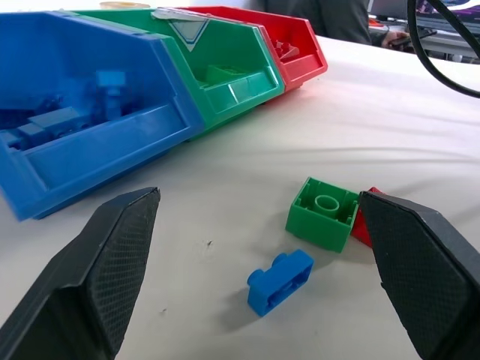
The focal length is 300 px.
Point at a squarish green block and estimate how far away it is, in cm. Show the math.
Pixel: (322, 214)
Edge pixels: (292, 204), (352, 225)
Size in the image = √((352 - 292)² + (225 - 204)²) = 64 px
Physical size ≈ 3.4 cm
Depth = focal length · physical size / size in the image = 300 · 3.4 / 64 = 15.9 cm
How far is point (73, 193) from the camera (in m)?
0.15
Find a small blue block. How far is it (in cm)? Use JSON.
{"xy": [272, 285], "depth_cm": 12.7}
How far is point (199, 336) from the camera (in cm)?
12.3
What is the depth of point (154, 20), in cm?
32.7
